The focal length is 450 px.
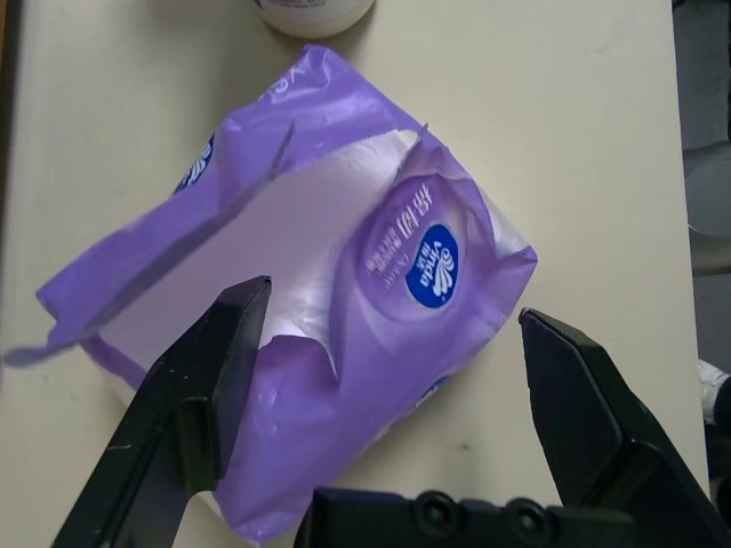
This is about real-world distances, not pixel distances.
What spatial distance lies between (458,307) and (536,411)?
4.3 centimetres

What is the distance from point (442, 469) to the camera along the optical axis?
175 millimetres

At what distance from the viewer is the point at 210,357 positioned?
0.08 m

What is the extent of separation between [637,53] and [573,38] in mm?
29

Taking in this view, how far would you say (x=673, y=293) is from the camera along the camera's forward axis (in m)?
0.19

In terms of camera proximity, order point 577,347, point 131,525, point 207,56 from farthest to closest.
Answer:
1. point 207,56
2. point 577,347
3. point 131,525

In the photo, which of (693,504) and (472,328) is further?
(472,328)

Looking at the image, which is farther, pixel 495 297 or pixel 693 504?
pixel 495 297

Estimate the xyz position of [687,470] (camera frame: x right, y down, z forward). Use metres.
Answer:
(0.048, 0.029, 0.066)

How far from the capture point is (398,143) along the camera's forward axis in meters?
0.13

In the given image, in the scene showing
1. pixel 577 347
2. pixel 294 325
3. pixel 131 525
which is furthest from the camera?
pixel 294 325

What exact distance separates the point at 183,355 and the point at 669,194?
20.6 cm

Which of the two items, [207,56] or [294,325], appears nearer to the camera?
[294,325]

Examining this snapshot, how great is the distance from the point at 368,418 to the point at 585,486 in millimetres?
58

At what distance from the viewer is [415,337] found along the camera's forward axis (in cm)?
13.0

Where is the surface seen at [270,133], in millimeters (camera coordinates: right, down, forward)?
(-27, -40, 128)

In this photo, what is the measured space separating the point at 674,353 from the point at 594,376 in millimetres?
137

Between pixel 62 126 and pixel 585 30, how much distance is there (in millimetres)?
242

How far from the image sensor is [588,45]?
20.4cm

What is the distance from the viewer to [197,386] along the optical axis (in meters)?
0.07

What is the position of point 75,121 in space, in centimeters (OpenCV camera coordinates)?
(-13.0, -6.9, 20.1)

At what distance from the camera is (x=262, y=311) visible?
0.10 meters

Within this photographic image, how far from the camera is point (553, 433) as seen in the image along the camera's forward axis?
0.09 meters
